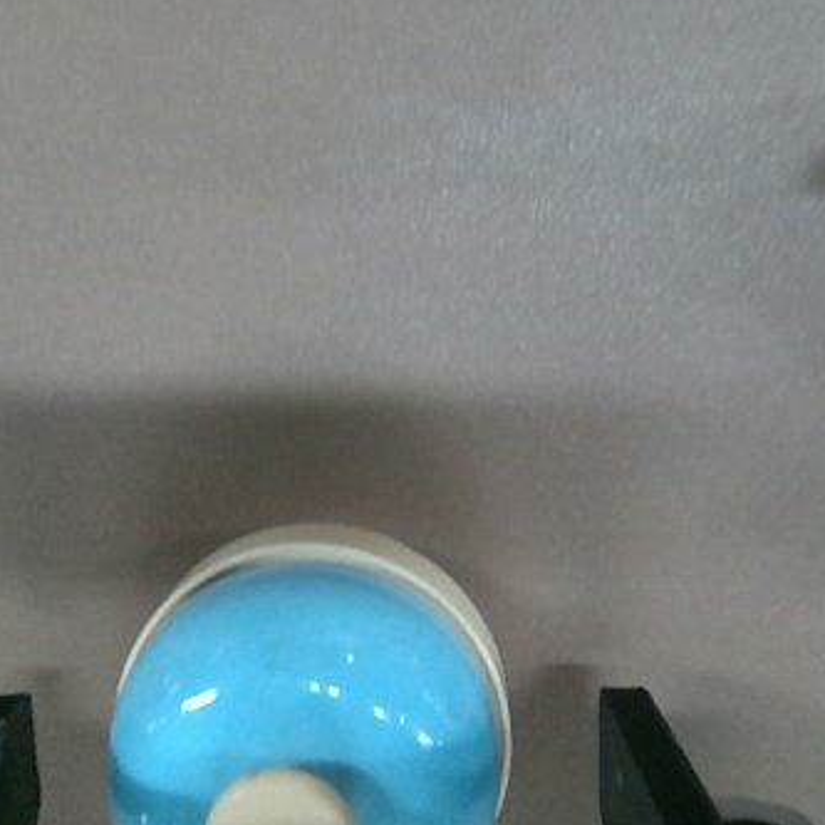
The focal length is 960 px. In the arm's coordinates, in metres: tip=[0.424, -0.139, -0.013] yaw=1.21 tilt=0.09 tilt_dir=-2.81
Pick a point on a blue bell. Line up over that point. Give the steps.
Blue bell: pixel (315, 742)
Where the gripper would land: (316, 709)
Gap right in the picture ~ 0.003 m
Gap up in the picture ~ 0.011 m, ignoring height (the point only appears below the landing spot because of the viewpoint)
Picture right, in the arm's axes = (cos(yaw), sin(yaw)) = (cos(1.21), sin(1.21)) = (0.353, 0.936)
Picture up, in the arm's axes = (-sin(yaw), cos(yaw)) = (-0.936, 0.353)
Move = gap right * picture right + gap up * picture up = 0.003 * (0.353, 0.936) + 0.011 * (-0.936, 0.353) = (-0.009, 0.007) m
New position = tip + move = (0.424, -0.139) + (-0.009, 0.007) = (0.415, -0.132) m
Distance to move = sqrt((-0.009)**2 + 0.007**2) = 0.011 m
Lined up before moving (within 0.02 m)? 0.011 < 0.02, so yes
